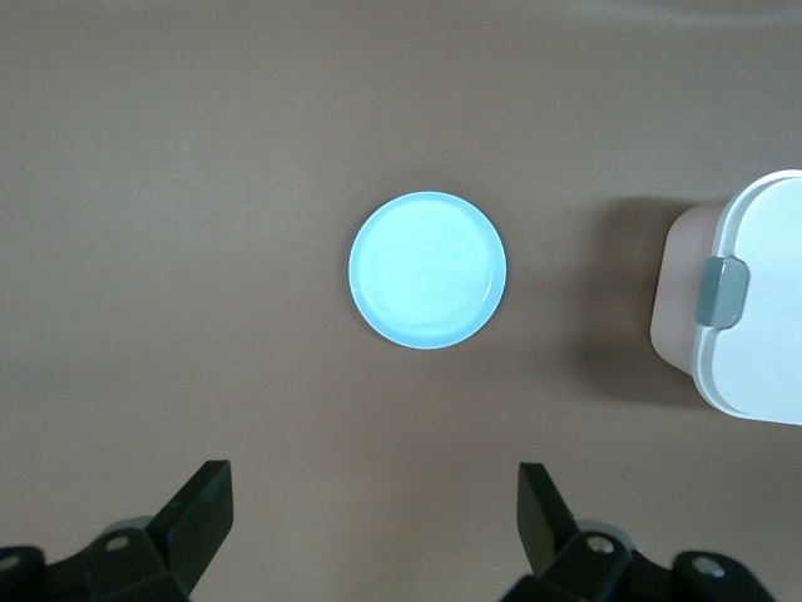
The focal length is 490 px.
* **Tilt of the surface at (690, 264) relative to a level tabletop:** 81 degrees
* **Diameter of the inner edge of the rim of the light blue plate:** 171 millimetres
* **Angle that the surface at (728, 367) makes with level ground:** 6 degrees
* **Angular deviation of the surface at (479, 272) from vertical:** 81 degrees
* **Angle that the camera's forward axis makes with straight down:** 7 degrees
